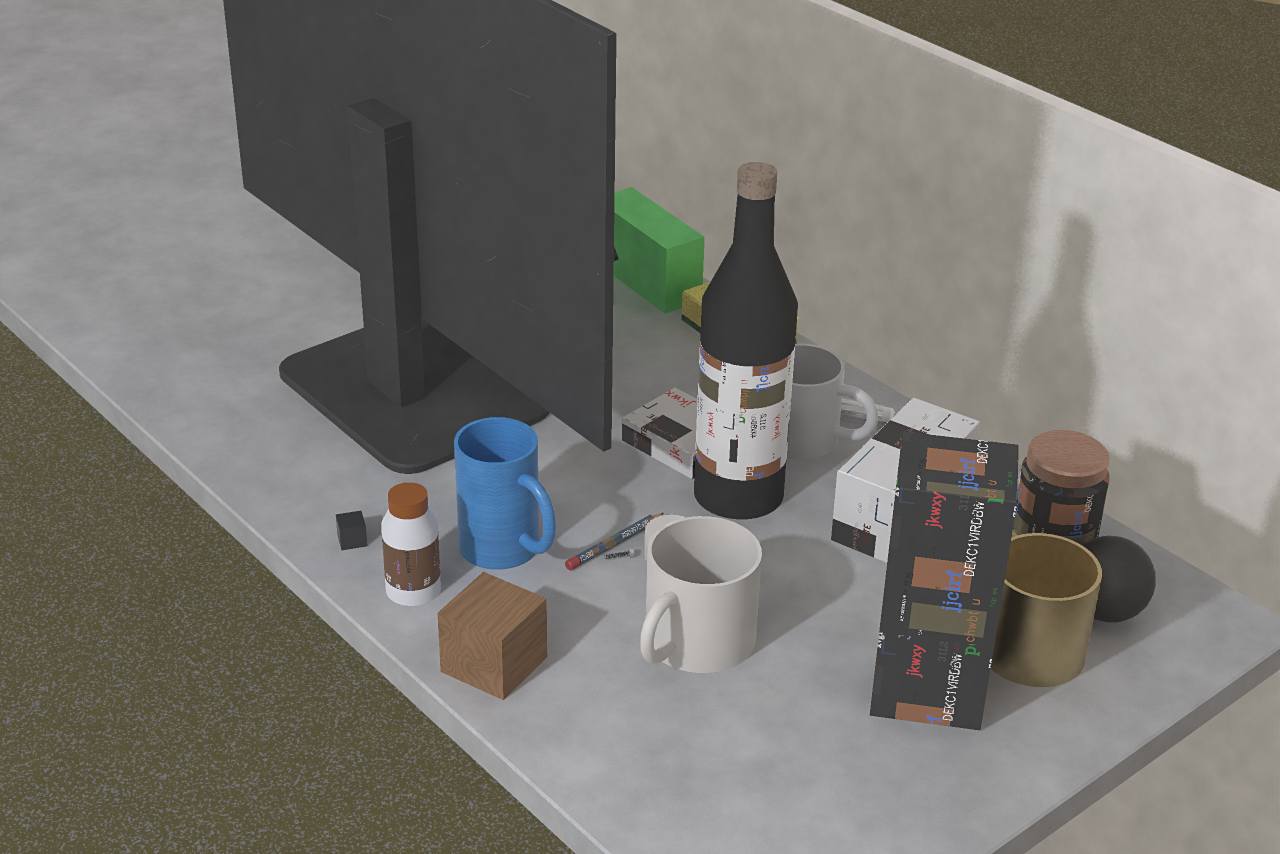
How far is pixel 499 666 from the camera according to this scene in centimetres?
138.9

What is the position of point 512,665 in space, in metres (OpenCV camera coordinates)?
(-0.093, 0.174, 1.400)

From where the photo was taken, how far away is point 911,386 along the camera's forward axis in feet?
7.45

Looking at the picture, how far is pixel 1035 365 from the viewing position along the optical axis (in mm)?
2102

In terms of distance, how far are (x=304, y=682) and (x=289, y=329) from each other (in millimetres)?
960

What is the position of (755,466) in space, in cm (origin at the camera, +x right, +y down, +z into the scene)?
(9.4, 3.2, 156.3)

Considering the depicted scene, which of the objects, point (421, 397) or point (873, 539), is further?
point (421, 397)

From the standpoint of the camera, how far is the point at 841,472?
1.53 metres

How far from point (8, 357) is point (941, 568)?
2418 millimetres

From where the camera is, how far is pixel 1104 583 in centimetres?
145.1

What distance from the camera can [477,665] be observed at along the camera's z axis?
1.40 metres

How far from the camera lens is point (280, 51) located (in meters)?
1.70

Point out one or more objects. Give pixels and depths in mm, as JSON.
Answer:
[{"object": "pencil", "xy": [609, 542], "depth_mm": 1550}, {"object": "jar", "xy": [1063, 486], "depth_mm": 1478}]

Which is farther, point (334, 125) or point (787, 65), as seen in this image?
point (787, 65)

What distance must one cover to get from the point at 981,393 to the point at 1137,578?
748 mm

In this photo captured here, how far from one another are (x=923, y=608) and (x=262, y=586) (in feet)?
5.52

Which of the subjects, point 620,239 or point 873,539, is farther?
point 620,239

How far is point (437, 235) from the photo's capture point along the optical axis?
1.60 metres
